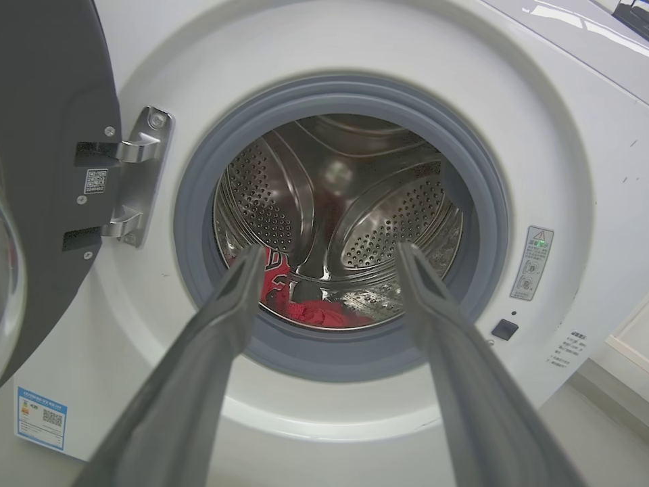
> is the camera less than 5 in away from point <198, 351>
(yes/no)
yes
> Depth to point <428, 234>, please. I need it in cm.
about 74.9 cm
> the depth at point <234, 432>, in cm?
about 43.5 cm
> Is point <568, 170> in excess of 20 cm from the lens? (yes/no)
yes
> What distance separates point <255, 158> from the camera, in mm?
about 704 mm
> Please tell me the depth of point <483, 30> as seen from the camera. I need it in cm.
about 24.4 cm
